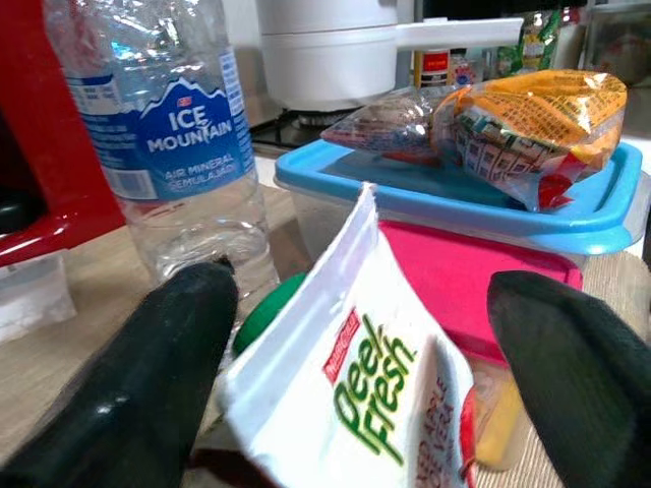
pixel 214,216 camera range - 17 cm
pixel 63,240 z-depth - 32 cm
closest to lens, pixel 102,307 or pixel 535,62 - pixel 102,307
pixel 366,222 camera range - 10 cm
